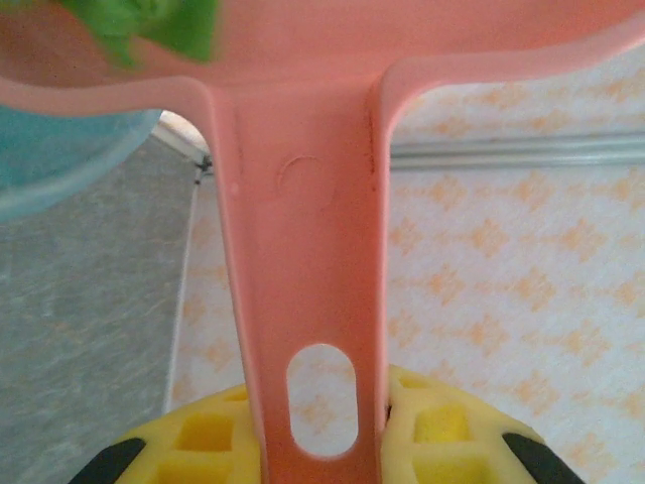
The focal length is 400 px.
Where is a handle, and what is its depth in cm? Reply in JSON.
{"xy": [300, 155], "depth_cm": 6.4}
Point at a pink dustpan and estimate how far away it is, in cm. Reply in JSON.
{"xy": [298, 103], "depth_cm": 6.2}
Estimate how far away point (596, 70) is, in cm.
40.4
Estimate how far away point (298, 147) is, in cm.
6.4
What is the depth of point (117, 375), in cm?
51.2
